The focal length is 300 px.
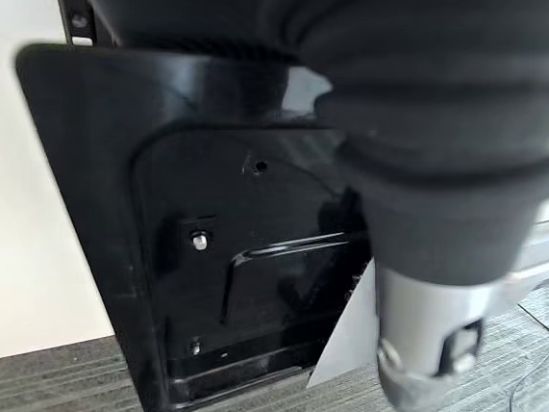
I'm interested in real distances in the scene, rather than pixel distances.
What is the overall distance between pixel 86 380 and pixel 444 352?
2.135ft

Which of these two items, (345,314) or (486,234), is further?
(345,314)

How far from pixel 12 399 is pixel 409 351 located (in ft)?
2.249

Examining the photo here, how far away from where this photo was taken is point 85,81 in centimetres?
6.5

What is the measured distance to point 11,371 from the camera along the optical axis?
0.518 m

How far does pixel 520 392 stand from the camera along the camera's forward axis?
68.9cm

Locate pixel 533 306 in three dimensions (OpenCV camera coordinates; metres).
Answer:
(0.796, 0.310, 0.898)

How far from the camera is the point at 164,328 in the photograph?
143mm

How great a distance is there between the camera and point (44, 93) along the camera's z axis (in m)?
0.065

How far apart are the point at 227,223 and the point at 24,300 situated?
1.807ft

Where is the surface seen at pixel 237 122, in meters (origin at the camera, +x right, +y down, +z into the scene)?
(-0.010, -0.022, 0.081)

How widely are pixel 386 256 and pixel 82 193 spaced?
0.081 meters

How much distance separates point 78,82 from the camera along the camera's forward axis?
0.214 feet

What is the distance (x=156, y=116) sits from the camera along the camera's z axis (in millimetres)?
74

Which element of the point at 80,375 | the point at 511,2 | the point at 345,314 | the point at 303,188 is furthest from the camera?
the point at 80,375

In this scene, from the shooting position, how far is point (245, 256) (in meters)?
0.117

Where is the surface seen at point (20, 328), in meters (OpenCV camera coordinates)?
(-0.439, 0.212, 0.514)

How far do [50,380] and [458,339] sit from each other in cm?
68.3

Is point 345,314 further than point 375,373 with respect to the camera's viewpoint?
No

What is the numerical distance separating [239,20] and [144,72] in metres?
0.023

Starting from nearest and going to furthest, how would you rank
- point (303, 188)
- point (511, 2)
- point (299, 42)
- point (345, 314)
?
point (511, 2)
point (299, 42)
point (303, 188)
point (345, 314)

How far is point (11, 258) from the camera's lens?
416mm

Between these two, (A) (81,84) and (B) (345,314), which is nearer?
(A) (81,84)
